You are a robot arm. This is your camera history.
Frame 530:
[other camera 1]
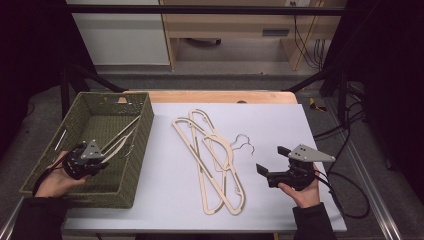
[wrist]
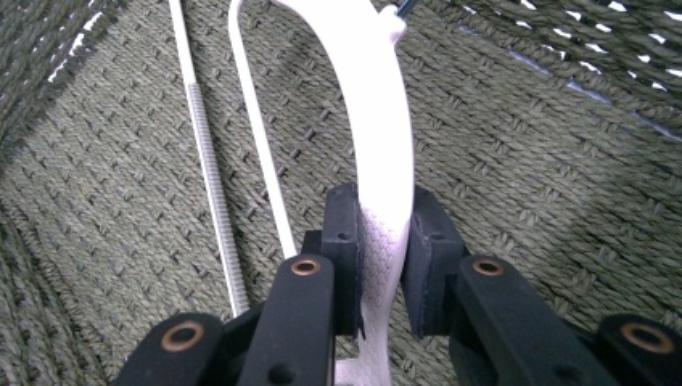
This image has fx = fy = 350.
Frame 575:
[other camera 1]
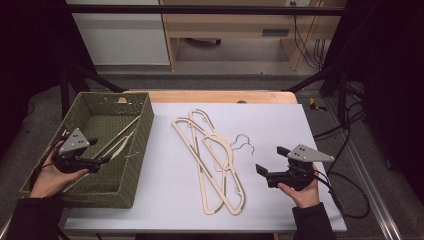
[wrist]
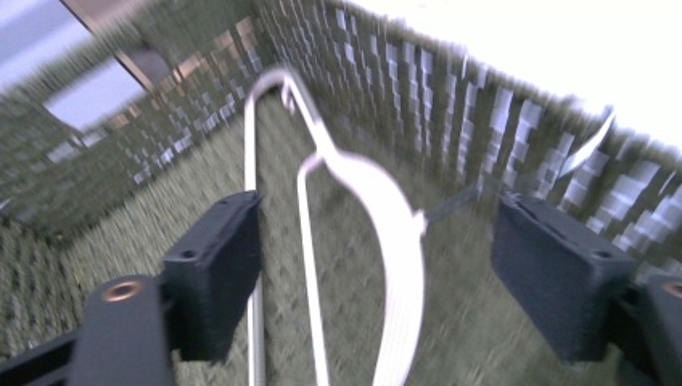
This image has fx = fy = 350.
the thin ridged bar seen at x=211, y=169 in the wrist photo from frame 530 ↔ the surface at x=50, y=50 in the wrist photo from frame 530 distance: 151 mm.
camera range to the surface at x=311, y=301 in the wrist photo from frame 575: 222 mm.
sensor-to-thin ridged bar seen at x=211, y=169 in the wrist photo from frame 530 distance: 188 mm.
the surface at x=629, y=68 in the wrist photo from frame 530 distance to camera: 129 mm.
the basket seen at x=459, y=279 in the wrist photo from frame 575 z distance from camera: 209 mm.
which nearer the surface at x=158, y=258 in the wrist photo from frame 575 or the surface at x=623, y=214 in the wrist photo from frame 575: The surface at x=623, y=214 in the wrist photo from frame 575.
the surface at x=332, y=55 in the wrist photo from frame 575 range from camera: 234 mm.
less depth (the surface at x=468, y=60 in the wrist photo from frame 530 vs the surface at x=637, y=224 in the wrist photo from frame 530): The surface at x=637, y=224 in the wrist photo from frame 530.
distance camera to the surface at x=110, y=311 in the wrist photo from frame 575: 58 mm.
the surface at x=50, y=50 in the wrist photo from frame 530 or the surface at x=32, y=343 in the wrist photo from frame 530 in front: The surface at x=32, y=343 in the wrist photo from frame 530.
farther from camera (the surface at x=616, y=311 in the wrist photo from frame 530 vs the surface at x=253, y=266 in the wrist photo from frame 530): The surface at x=253, y=266 in the wrist photo from frame 530.
